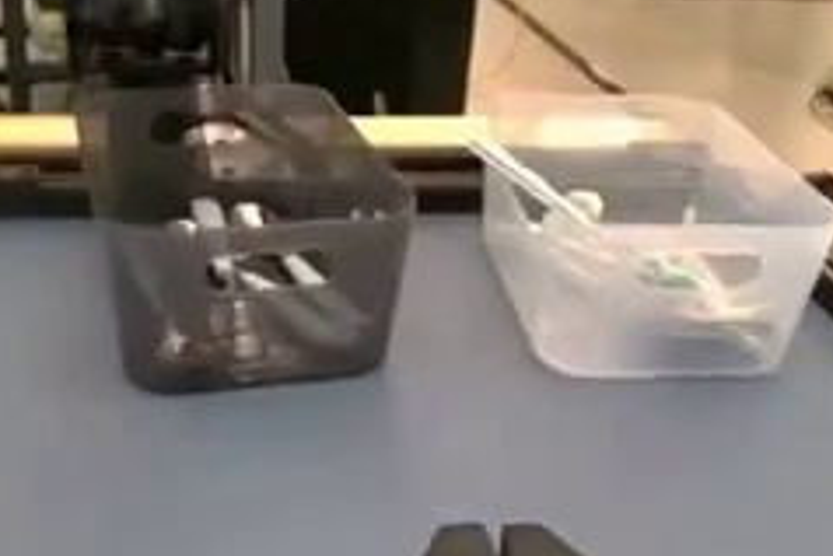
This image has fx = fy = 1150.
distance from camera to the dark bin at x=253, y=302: 19 inches.
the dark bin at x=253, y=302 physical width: 5 inches.
